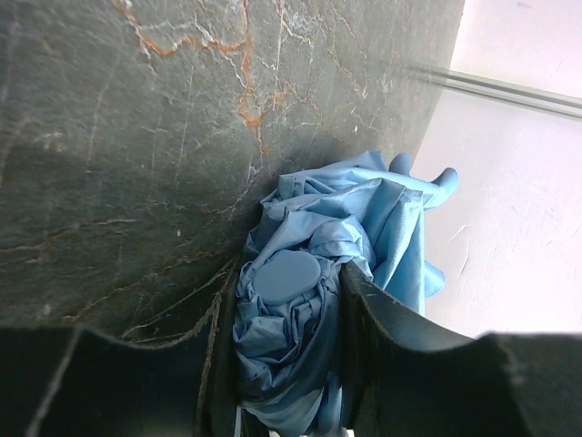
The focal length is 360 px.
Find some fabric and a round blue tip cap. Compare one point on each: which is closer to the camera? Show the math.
Fabric: pixel (356, 208), depth ≈ 14.6 cm
Round blue tip cap: pixel (292, 272), depth ≈ 11.5 cm
Compare the depths: 11.5 < 14.6
Answer: round blue tip cap
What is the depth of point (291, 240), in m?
0.125
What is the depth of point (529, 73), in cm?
66.6
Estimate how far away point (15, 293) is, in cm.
6.8
